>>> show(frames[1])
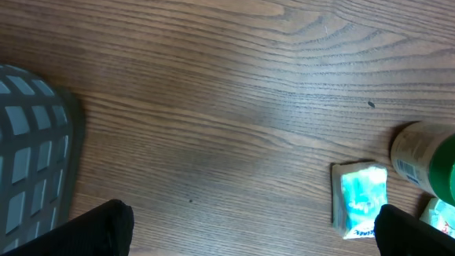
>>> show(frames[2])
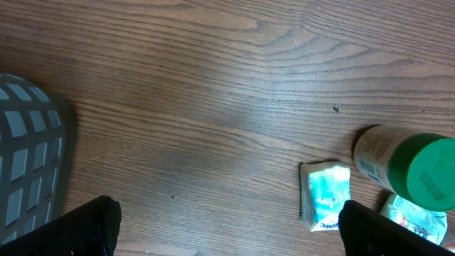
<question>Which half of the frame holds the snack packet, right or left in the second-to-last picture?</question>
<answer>Right</answer>
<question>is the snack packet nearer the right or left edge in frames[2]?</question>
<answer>Right</answer>
